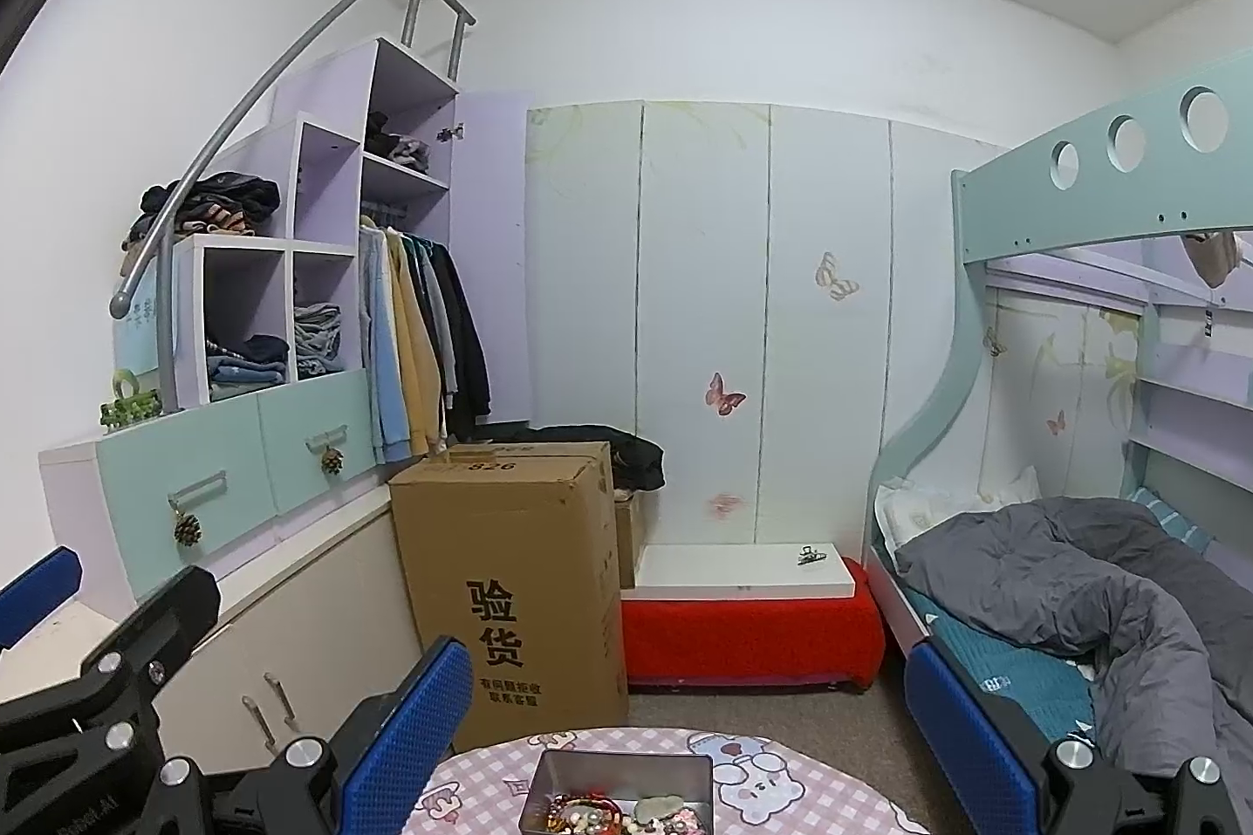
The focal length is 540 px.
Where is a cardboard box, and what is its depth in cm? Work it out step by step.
Pixel: (627, 502)
Edge pixels: (627, 491), (633, 588)
Span in pixels = sqrt((633 - 627)**2 + (588 - 491)**2) = 97 px
Actual span ~ 27.4 cm
Depth = focal length * actual span / span in pixels = 540 * 27.4 / 97 = 152.5 cm
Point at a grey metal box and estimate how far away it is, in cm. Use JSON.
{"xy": [627, 777], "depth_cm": 41.7}
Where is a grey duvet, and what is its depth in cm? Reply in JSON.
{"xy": [1078, 549], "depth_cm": 121.9}
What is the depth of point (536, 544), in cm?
104.4
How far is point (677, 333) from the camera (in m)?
1.610
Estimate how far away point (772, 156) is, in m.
1.428
